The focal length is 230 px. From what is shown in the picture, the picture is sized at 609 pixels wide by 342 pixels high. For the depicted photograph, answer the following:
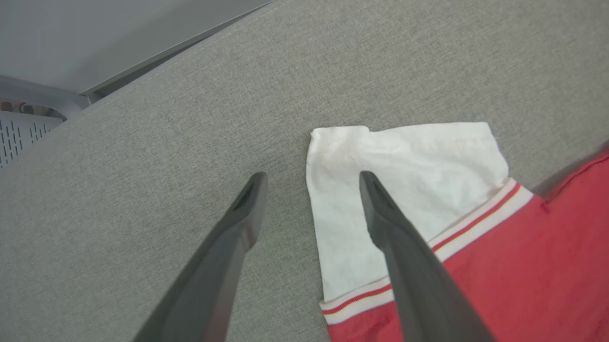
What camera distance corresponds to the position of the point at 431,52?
17.4 cm

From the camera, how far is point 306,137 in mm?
170

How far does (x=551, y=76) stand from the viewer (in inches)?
6.73

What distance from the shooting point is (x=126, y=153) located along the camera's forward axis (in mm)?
175

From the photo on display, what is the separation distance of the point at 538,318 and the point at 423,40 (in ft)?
0.727

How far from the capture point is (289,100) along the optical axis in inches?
6.81

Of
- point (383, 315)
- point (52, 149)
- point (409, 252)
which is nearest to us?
point (409, 252)

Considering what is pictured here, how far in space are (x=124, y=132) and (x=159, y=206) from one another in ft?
0.215

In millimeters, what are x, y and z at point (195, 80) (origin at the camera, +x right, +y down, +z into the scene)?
(-84, -64, 178)

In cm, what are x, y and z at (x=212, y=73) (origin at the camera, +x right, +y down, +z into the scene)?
(-7.1, -7.0, 17.8)

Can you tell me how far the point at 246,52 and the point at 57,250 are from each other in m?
0.216

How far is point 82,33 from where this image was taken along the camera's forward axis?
0.314 metres

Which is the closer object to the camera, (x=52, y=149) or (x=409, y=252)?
(x=409, y=252)

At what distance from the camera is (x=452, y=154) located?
163 millimetres

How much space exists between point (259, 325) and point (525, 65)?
0.282 m

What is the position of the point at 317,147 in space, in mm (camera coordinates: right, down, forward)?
(10, -11, 168)

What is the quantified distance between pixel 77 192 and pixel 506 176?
1.073 feet

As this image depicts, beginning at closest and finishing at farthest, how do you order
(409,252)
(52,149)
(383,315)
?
(409,252)
(383,315)
(52,149)

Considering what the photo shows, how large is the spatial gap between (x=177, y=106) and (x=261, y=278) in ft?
0.473

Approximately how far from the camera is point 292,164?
16.8 centimetres

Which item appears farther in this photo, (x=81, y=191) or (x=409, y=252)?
(x=81, y=191)

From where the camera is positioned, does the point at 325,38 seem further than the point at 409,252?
Yes

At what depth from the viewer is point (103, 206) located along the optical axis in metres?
0.172
